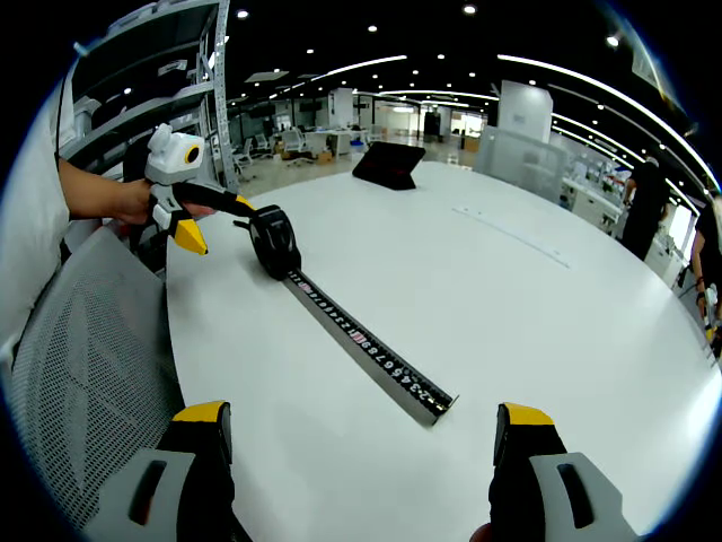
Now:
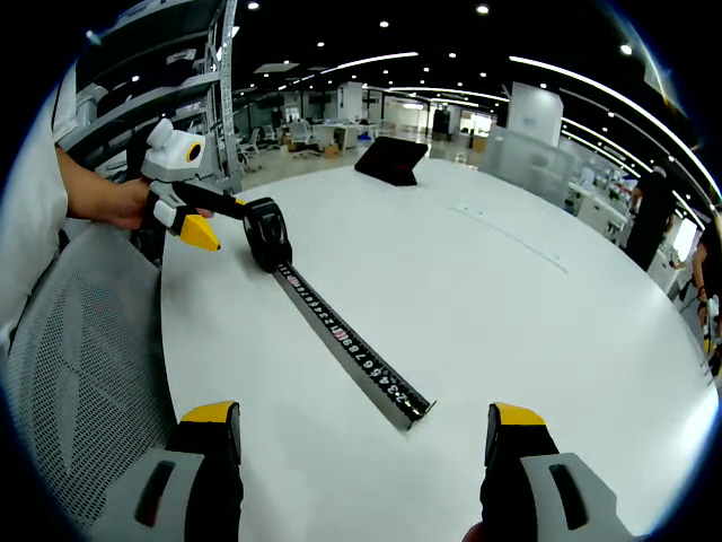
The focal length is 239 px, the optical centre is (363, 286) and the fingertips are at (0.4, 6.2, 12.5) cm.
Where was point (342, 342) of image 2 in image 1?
[361, 345]
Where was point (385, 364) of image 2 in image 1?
[405, 363]
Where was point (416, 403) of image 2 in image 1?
[438, 399]
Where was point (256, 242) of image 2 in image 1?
[264, 249]
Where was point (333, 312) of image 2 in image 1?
[348, 316]
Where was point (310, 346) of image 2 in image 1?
[321, 348]
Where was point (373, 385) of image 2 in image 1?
[395, 384]
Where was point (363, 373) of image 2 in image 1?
[384, 373]
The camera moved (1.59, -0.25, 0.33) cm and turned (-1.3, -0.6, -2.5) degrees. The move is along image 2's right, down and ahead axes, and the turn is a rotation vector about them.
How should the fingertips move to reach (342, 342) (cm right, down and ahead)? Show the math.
Match in image 1: (361, 345)
Lens distortion: small
Without the rotation = (361, 345) rotated by (1.3, 0.6, 2.5) degrees = (361, 339)
Disparity in x = 361 - 342 = 19 px
Pixels from centre = 361 - 363 = -2 px
Depth = (focal length × move right - pixels from centre × move ahead) / disparity = (239 × 1.59 - (-2) × 0.33) / 19 = (380.01 - (-0.66)) / 19 = 380.67 / 19 = 20.0 cm
Right of the camera ≈ -1.9 cm
Down from the camera ≈ 4.8 cm
Offset = (right, down, depth) - fingertips = (-1.9, 4.8, 20.0) - (0.4, 6.2, 12.5) = (-2.3, -1.4, 7.5) cm
Would closing now pinch that exact spot? no
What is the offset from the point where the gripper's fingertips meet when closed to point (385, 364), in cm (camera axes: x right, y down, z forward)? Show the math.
Match in image 1: (405, 363)
Lens distortion: small
Without the rotation = (405, 363) rotated by (1.3, 0.6, 2.5) degrees = (404, 359)
Disparity in x = 404 - 385 = 19 px
Pixels from centre = 404 - 363 = 41 px
Depth = (focal length × move right - pixels from centre × move ahead) / disparity = (239 × 1.59 - 41 × 0.33) / 19 = (380.01 - 13.53) / 19 = 366.48 / 19 = 19.3 cm
Right of the camera ≈ 1.8 cm
Down from the camera ≈ 6.5 cm
Offset = (right, down, depth) - fingertips = (1.8, 6.5, 19.3) - (0.4, 6.2, 12.5) = (1.4, 0.3, 6.8) cm
Would closing now pinch that exact spot? no
